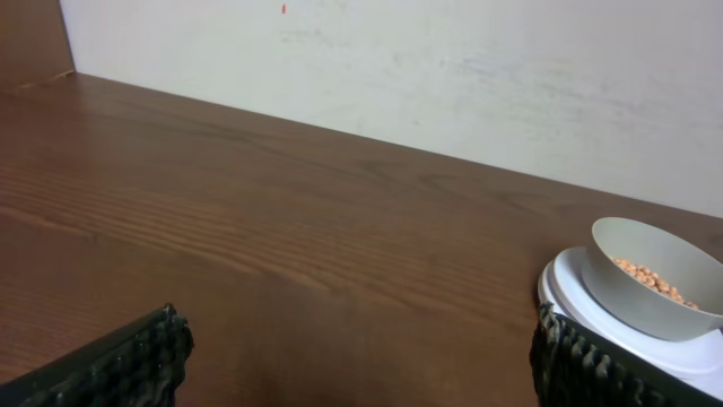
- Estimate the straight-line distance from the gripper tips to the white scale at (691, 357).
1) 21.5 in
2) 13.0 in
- 2
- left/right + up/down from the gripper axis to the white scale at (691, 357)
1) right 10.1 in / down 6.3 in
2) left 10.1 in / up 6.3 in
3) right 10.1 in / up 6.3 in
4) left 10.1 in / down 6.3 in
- 1
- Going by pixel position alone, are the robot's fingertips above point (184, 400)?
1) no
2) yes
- 2
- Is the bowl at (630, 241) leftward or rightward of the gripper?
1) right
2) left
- 1
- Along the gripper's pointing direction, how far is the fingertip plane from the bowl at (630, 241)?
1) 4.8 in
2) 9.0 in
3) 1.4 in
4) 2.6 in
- 2
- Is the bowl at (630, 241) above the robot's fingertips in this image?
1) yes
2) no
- 1
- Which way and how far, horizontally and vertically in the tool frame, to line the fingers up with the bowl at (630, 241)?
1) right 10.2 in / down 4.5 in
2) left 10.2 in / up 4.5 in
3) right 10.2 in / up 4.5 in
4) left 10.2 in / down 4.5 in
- 1
